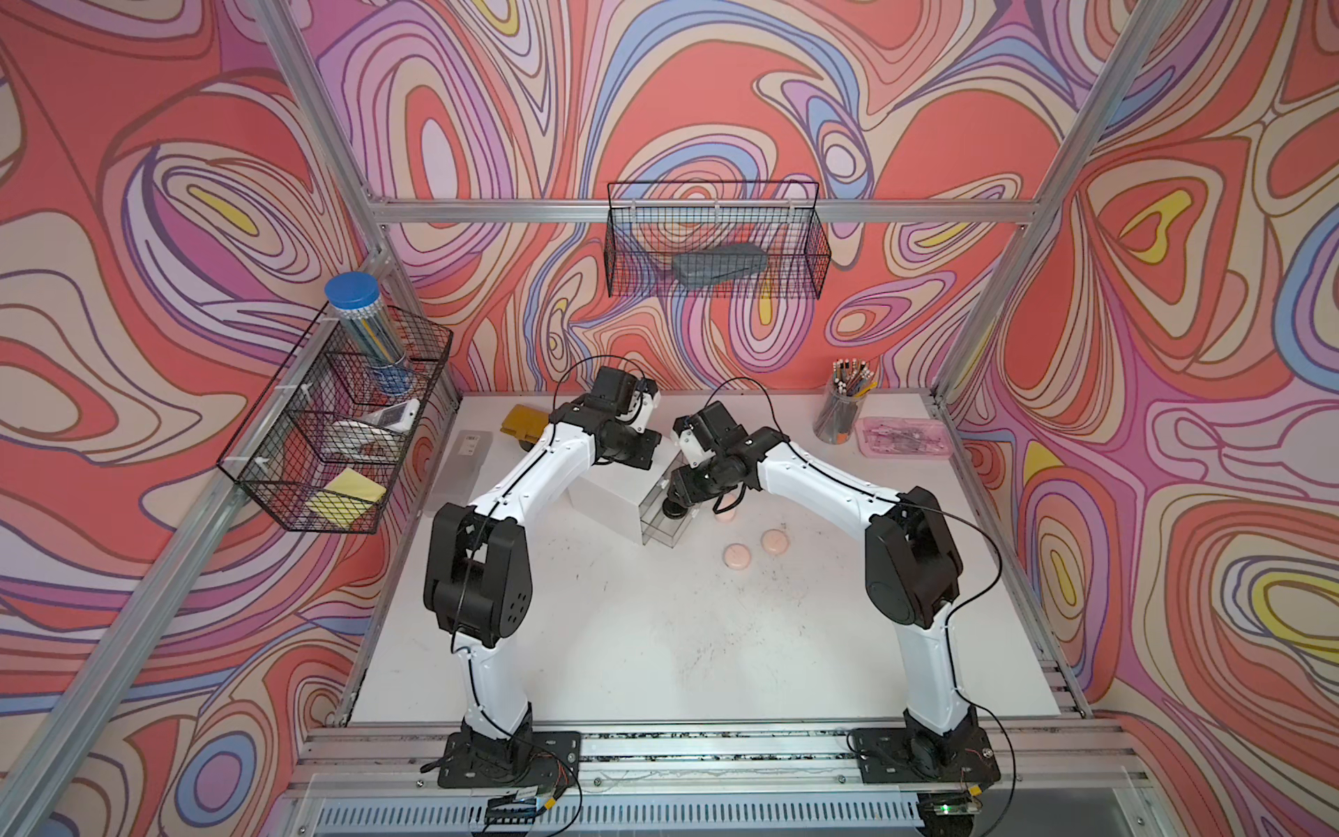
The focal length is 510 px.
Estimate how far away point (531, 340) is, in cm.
115.1
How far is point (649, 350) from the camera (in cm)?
117.2
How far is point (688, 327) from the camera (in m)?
1.136
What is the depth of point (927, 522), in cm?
54.2
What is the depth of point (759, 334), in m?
1.151
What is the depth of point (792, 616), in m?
0.891
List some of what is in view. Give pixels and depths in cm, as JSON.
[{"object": "pink earphone case", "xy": [775, 541], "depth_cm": 95.6}, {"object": "clear pen holder cup", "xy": [840, 413], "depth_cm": 108.4}, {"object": "pink earphone case bottom", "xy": [736, 556], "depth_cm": 94.2}, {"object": "dark grey item in basket", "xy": [730, 259], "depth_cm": 89.5}, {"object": "pink transparent pencil case", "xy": [884, 437], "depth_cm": 113.6}]
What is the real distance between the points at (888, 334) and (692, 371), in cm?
45.2
